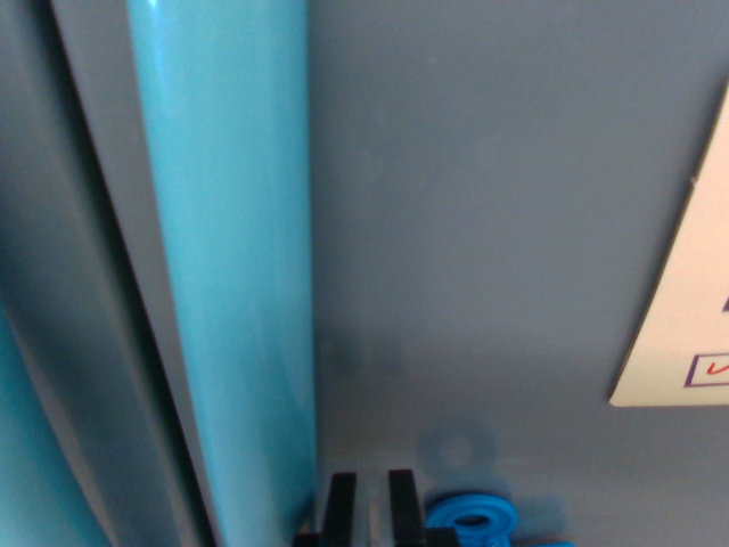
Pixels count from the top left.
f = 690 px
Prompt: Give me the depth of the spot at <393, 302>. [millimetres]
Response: Close to 151 mm.

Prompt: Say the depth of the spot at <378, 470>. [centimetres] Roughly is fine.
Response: 19 cm from the camera.

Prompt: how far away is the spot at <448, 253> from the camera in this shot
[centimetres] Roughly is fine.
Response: 14 cm, roughly.

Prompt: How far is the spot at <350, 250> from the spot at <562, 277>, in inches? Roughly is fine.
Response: About 2 in apart.

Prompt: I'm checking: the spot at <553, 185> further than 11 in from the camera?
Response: no

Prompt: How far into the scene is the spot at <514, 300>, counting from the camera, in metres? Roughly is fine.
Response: Maybe 0.15 m.

